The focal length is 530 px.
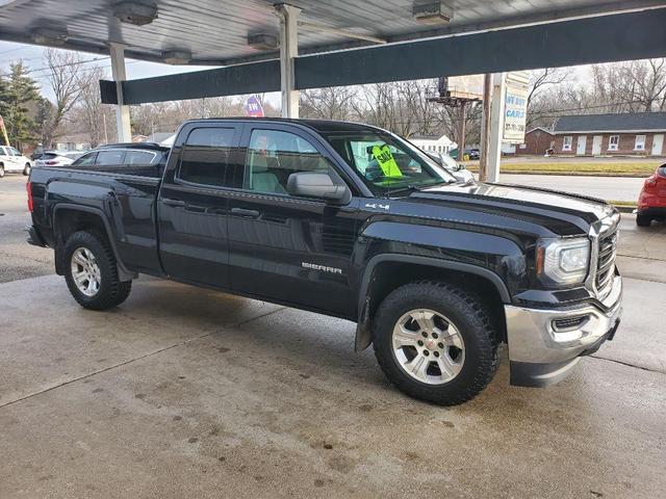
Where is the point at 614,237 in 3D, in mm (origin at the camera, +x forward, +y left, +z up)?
(3801, -2014, 86)

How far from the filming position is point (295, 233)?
4.05m

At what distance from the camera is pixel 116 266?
539 cm

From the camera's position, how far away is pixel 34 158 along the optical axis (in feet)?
125

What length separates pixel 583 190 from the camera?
20.3 m

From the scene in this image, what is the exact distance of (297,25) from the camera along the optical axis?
37.4 feet

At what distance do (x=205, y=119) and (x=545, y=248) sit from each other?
126 inches

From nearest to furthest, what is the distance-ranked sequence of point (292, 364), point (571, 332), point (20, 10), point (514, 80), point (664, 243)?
point (571, 332) < point (292, 364) < point (664, 243) < point (20, 10) < point (514, 80)

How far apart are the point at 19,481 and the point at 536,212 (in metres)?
3.30

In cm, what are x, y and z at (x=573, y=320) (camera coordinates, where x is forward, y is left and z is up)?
(320, -145, -43)

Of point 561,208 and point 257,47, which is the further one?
point 257,47

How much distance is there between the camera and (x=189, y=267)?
188 inches

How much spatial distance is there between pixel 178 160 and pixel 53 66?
228 feet

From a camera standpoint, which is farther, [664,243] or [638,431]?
[664,243]

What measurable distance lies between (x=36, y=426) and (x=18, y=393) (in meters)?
0.59

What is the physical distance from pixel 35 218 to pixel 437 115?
236ft

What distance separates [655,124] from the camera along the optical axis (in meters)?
59.8

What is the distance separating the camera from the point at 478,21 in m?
12.0

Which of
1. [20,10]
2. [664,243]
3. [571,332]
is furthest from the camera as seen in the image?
[20,10]

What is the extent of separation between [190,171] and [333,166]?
154 cm

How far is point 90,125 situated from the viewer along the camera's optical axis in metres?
79.2

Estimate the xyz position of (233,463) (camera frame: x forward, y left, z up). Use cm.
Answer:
(297, 56, -120)

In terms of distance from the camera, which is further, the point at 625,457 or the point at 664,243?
the point at 664,243
